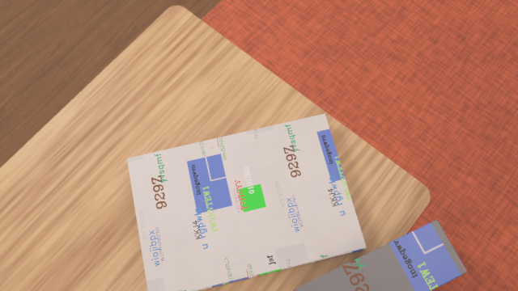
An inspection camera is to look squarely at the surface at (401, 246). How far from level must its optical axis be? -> Approximately 90°
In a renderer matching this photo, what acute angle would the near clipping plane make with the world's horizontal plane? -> Approximately 19°
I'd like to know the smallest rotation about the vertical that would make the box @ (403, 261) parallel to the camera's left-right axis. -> Approximately 25°
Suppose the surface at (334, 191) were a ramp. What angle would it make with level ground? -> Approximately 0°
